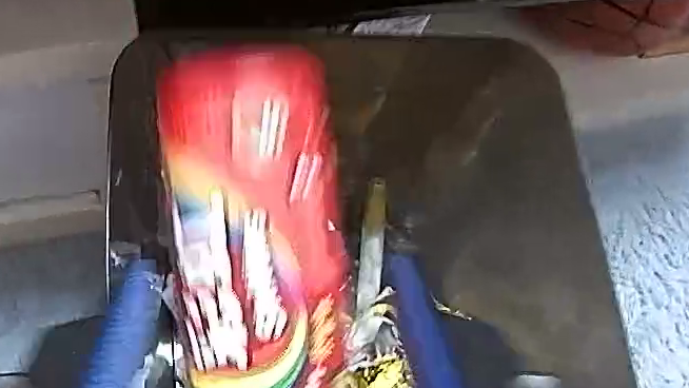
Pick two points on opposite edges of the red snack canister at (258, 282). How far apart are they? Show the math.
Physical span ~ 3.1 cm
Endpoints: (178, 292), (346, 272)
Apparent span = sqrt((346 - 178)**2 + (292 - 272)**2) = 169 px
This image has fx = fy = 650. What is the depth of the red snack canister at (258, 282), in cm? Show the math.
Distance from the camera = focal length * physical span / apparent span = 650 * 3.1 / 169 = 11.9 cm
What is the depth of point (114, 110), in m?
0.237
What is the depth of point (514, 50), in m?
0.282
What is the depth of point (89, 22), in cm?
26.3
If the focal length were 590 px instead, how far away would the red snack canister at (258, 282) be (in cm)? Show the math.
Distance from the camera = focal length * physical span / apparent span = 590 * 3.1 / 169 = 10.8 cm
